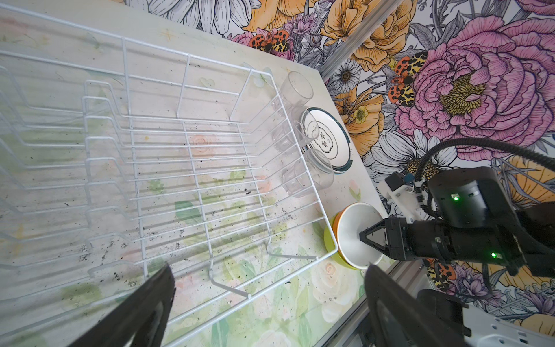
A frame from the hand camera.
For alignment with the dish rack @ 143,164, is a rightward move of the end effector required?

no

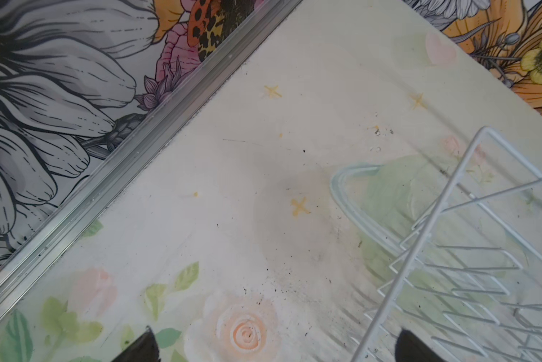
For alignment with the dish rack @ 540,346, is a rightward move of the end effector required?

yes

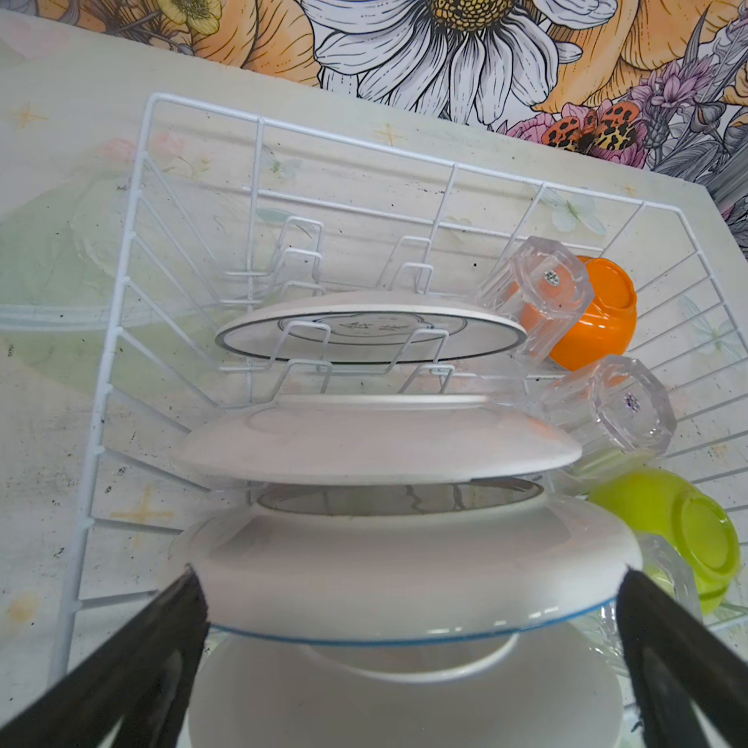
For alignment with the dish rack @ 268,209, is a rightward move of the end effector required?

no

